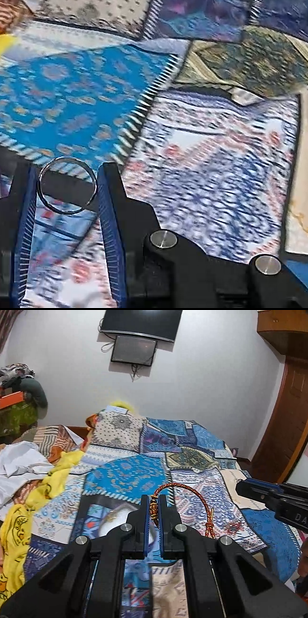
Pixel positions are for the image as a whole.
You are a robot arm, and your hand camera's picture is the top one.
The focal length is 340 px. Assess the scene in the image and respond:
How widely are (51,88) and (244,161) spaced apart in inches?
9.43

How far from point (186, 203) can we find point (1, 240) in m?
0.19

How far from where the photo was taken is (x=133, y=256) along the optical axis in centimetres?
8.2

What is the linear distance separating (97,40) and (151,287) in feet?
1.81

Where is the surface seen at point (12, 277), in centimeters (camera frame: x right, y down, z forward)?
(-2.9, 2.9, 6.9)

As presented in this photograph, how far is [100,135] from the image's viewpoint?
349mm

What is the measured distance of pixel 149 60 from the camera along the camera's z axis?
0.48 meters

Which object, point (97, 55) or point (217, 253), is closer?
point (217, 253)

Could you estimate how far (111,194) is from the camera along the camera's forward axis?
0.10 meters

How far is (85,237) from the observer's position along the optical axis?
280 mm

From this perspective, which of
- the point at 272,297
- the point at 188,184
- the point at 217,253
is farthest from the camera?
the point at 188,184

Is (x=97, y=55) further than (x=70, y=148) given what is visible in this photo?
Yes

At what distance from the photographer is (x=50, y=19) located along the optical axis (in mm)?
605

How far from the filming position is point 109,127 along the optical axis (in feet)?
1.16

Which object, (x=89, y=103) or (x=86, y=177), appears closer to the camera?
(x=86, y=177)

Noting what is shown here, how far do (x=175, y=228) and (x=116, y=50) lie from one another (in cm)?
31.6

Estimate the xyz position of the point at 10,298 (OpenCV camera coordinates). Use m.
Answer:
(-0.028, 0.032, 0.065)

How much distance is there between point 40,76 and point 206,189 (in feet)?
0.82

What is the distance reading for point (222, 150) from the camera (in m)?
0.31

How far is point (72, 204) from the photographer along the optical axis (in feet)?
0.99

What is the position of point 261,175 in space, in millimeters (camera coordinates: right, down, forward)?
(90, 20, 278)

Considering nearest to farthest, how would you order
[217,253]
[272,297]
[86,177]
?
[272,297] < [217,253] < [86,177]

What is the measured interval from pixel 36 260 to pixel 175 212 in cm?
11.7
